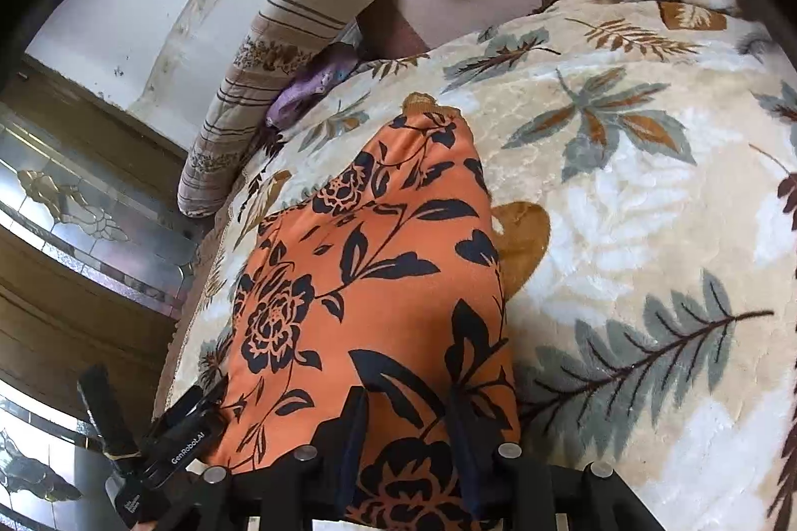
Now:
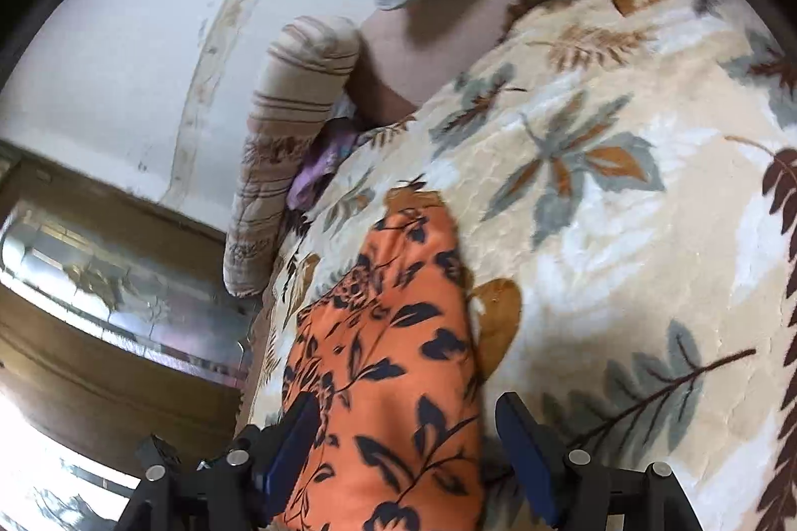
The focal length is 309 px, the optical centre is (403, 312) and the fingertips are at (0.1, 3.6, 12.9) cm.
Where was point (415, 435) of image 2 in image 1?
[448, 350]
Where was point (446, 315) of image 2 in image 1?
[480, 219]
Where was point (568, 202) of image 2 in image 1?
[602, 150]
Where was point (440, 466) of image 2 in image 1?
[479, 392]
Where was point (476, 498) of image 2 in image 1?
[517, 434]
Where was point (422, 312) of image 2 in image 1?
[455, 209]
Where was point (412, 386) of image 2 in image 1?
[445, 288]
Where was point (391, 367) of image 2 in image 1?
[416, 262]
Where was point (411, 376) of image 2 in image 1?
[444, 277]
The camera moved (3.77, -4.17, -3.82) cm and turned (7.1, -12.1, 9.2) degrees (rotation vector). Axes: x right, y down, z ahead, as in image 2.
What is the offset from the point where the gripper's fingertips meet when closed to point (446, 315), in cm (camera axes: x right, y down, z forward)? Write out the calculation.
In image 1: (480, 219)
Lens distortion: small
Corrected for the turn = (480, 219) rotated by (-7.1, 12.1, -9.2) degrees = (536, 237)
Disparity in x = 536 - 446 = 90 px
Pixels from centre = 536 - 403 = 133 px
Depth = (focal length * move right - pixels from centre * move ahead) / disparity = (309 * 3.77 - 133 * (-3.82)) / 90 = (1164.93 - (-508.06)) / 90 = 1672.99 / 90 = 18.6 cm
Right of the camera = (x - centre x) * depth / focal length = (446 - 403) * 18.6 / 309 = 2.6 cm
Down from the camera = (y - centre y) * depth / focal length = (315 - 312) * 18.6 / 309 = 0.2 cm
From the fingertips = (right, down, depth) - fingertips = (2.6, 0.2, 18.6) - (0.1, 3.6, 12.9) = (2.5, -3.4, 5.7) cm
If I closed now, would that point be between the fingertips? no
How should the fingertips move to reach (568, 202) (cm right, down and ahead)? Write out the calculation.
In image 1: (602, 150)
Lens distortion: too large to triangulate
Depth ≈ 17.9 cm
Right of the camera ≈ 11.2 cm
Down from the camera ≈ -7.5 cm
From the fingertips = (right, down, depth) - fingertips = (11.2, -7.5, 17.9) - (0.1, 3.6, 12.9) = (11.1, -11.1, 5.0) cm
If I closed now, would that point be between the fingertips? no
